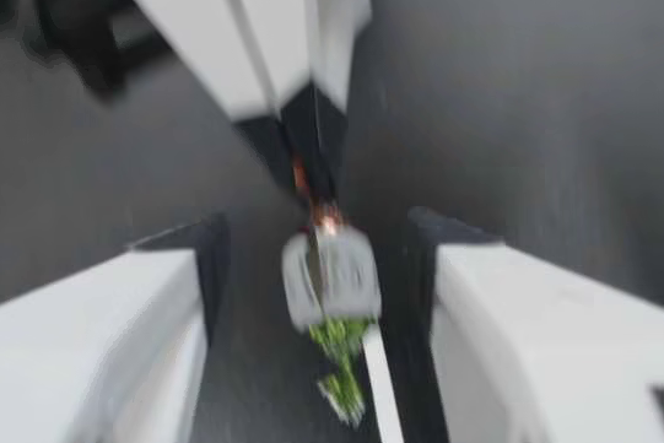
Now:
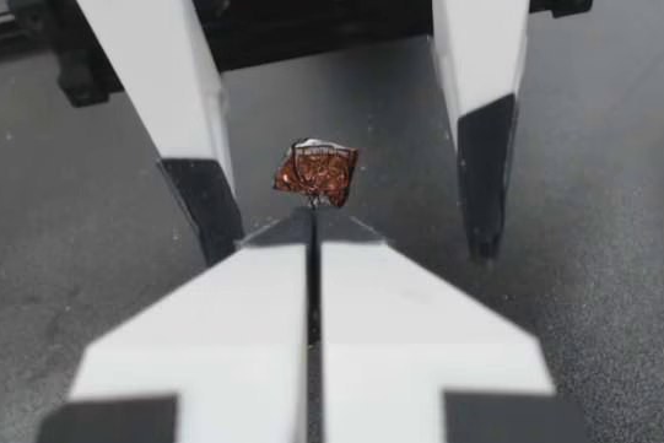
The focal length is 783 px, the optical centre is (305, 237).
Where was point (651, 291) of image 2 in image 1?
[577, 223]
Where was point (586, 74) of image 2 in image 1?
[512, 19]
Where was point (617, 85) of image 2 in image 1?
[542, 28]
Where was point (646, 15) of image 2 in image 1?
out of view
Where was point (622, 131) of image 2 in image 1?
[548, 73]
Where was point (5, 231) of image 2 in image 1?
out of view
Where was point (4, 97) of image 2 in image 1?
out of view
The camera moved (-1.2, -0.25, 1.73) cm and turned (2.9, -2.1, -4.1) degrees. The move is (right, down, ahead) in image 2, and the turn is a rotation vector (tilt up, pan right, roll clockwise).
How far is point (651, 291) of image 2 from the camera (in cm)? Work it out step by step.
In image 1: (577, 223)
Lens distortion: small
With the camera's turn undone = (577, 223) rotated by (-2.9, 2.1, 4.1) degrees = (609, 284)
Shift in x = 609 − 651 = -42 px
Pixels from centre = 609 − 305 = 304 px
Depth = (focal length × move right − pixels from centre × move ahead) ÷ shift = (783 × (-1.2) − 304 × 1.73) ÷ (-42) = (-939.6 − 525.92) ÷ (-42) = -1465.52 ÷ (-42) = 34.9 cm
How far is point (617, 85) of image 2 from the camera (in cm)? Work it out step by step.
In image 1: (542, 28)
Lens distortion: small
With the camera's turn undone = (542, 28) rotated by (-2.9, 2.1, 4.1) degrees = (584, 86)
Shift in x = 584 − 617 = -33 px
Pixels from centre = 584 − 305 = 279 px
Depth = (focal length × move right − pixels from centre × move ahead) ÷ shift = (783 × (-1.2) − 279 × 1.73) ÷ (-33) = (-939.6 − 482.67) ÷ (-33) = -1422.27 ÷ (-33) = 43.1 cm
